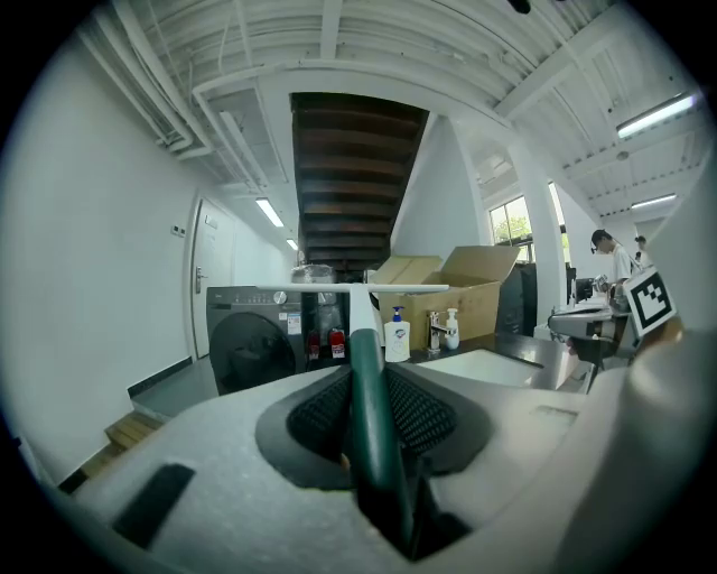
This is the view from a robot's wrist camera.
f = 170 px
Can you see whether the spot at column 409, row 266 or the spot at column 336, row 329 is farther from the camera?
Looks like the spot at column 336, row 329.

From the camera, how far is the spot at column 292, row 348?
That's 78 centimetres.

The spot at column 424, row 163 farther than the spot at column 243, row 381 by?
That's about 85 centimetres.

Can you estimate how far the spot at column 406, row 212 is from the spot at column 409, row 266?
I get 155 centimetres.

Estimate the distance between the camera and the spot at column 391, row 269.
Roughly 104 centimetres from the viewpoint.

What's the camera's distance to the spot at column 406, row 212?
The spot at column 406, row 212 sits about 213 centimetres away.

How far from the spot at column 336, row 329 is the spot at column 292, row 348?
Looks like 86 centimetres.

